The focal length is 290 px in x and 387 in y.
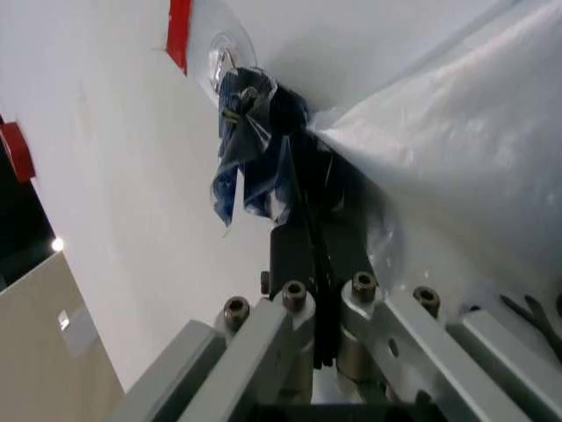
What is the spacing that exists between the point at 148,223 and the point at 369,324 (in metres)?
0.285

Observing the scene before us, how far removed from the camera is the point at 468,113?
3.29 inches

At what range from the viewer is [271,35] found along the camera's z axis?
137mm

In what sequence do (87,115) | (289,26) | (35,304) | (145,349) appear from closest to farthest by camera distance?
1. (289,26)
2. (87,115)
3. (145,349)
4. (35,304)

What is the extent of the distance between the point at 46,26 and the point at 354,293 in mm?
483

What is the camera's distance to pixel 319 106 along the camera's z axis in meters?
0.127

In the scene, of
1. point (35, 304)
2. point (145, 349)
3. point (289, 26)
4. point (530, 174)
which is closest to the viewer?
point (530, 174)

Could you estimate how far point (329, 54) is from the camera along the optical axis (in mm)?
119

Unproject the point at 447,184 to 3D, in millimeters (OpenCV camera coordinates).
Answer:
(55, -7, 92)

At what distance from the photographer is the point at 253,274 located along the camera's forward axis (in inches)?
7.87

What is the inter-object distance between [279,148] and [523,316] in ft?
0.316

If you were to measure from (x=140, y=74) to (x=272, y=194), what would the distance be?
17.7 cm

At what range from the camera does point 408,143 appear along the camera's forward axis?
99 millimetres

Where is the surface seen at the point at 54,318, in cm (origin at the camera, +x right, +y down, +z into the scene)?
(-126.6, 44.8, 159.6)

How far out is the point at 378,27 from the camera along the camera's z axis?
10.3 cm

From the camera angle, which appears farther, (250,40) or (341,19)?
(250,40)

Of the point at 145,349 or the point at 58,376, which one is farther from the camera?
the point at 58,376

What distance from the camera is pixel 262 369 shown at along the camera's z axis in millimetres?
65

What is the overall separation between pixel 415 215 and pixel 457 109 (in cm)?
3.1

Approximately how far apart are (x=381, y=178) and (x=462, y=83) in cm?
3.4

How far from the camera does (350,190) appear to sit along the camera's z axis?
0.416 ft

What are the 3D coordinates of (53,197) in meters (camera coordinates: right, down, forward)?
(-0.533, -0.027, 0.670)

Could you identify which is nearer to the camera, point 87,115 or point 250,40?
point 250,40
